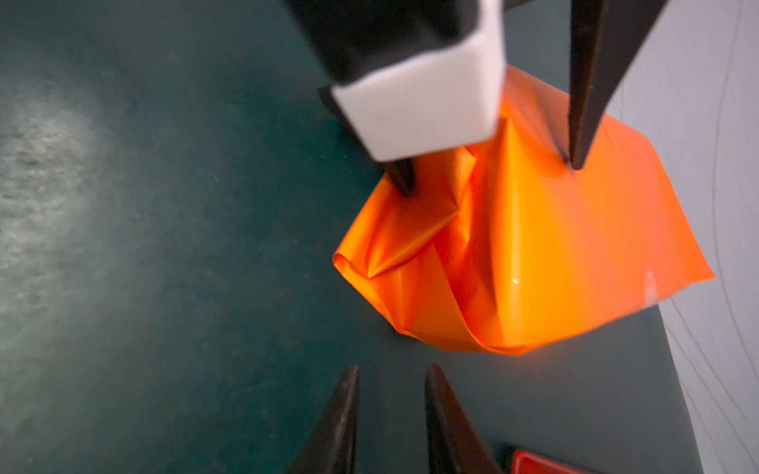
Operator: lateral offset of the wrapping paper at 534,255 from the gripper fingers? Give it in cm. Just the number. Count right as positive.
Robot: 6.2
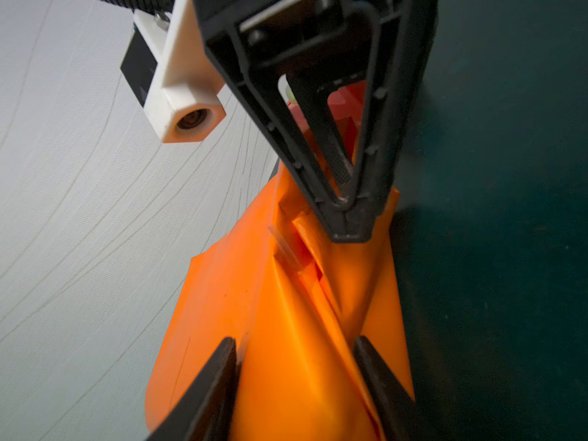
Operator: lateral offset of the folded paper at 289,306 from the gripper fingers? Give it in cm. Just the number. Use signs: + is right.
Robot: -0.2
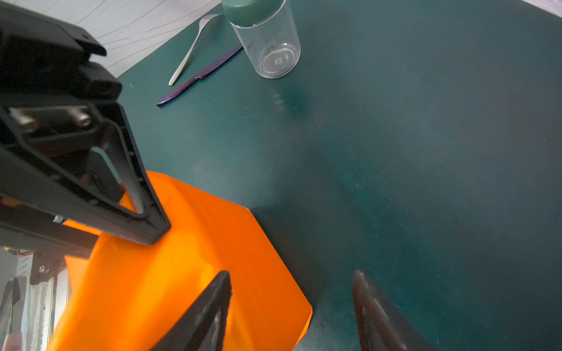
Operator: lateral offset of the wrapping paper at 182,273 from the gripper fingers? Give it in cm. Just the number. Positive means right.
Robot: -6.0
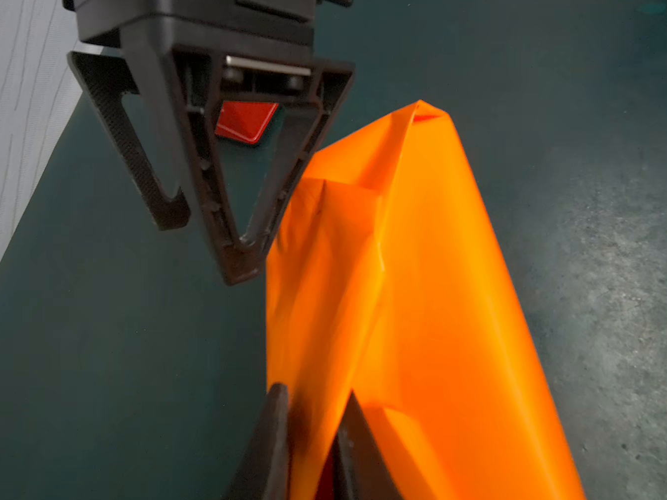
Operator: lateral offset of the wrapping paper at 433,311 from the gripper fingers? Give it in cm. Just the number. Use signs: + is right.
Robot: 3.9
